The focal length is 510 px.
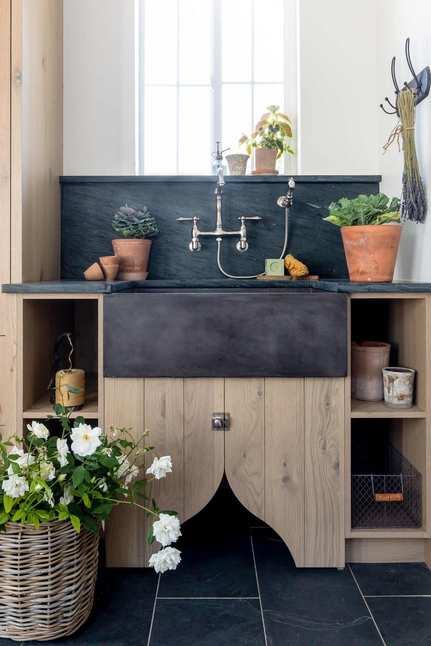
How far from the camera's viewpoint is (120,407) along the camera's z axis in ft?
5.02

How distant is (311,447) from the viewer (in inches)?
60.3

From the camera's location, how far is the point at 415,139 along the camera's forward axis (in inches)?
70.1

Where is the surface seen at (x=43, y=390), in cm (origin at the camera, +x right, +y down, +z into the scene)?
(-61, 24, 180)

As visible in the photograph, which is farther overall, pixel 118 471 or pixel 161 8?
pixel 161 8

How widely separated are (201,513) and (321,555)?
587mm

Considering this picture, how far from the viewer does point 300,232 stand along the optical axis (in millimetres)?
2211

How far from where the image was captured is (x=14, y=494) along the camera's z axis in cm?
118

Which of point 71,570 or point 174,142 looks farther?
point 174,142

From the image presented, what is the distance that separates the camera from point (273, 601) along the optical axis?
142 centimetres

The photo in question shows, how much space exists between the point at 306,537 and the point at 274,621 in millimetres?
278

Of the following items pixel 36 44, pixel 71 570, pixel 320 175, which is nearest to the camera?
pixel 71 570

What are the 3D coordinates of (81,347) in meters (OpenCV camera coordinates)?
(-0.57, 0.10, 2.17)

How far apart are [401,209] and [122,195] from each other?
1154 millimetres

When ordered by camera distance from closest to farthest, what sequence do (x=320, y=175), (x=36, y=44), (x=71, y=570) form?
(x=71, y=570) → (x=36, y=44) → (x=320, y=175)

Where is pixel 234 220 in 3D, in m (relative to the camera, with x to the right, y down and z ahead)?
(0.08, -0.45, 2.21)

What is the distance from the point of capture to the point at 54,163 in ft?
6.87

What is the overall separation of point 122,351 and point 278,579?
81cm

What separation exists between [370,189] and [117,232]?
3.70ft

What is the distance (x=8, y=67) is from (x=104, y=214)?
0.70 meters

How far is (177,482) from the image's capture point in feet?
5.03

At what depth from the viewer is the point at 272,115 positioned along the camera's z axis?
2.28 m

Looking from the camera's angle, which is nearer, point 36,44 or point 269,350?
point 269,350
